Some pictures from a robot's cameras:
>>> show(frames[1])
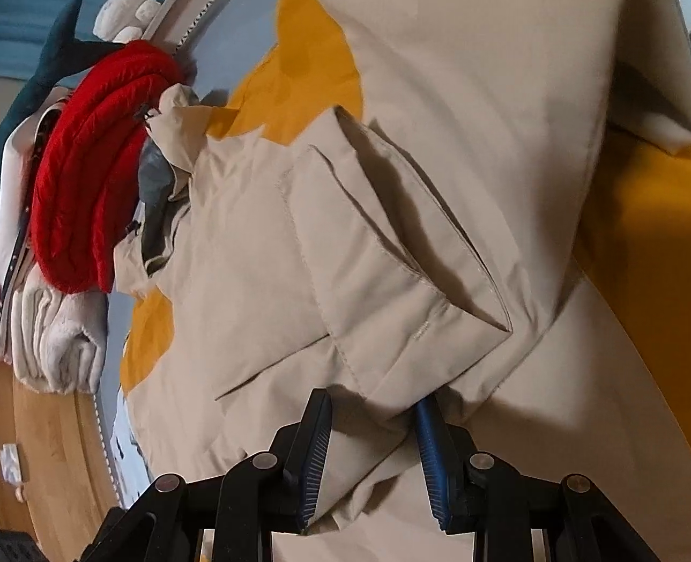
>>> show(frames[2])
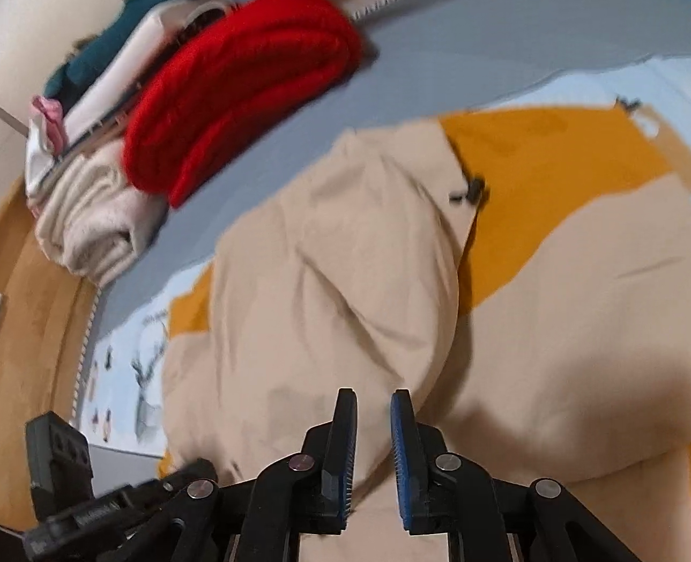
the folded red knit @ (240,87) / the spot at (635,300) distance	64.1cm.
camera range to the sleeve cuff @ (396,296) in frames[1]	10.7cm.
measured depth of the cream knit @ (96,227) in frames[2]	69.7cm.
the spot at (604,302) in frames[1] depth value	8.4cm.
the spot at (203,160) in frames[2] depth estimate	63.5cm.
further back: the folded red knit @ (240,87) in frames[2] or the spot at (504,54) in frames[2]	The folded red knit @ (240,87) in frames[2].
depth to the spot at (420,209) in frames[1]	11.9cm.
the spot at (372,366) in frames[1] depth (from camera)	11.0cm.
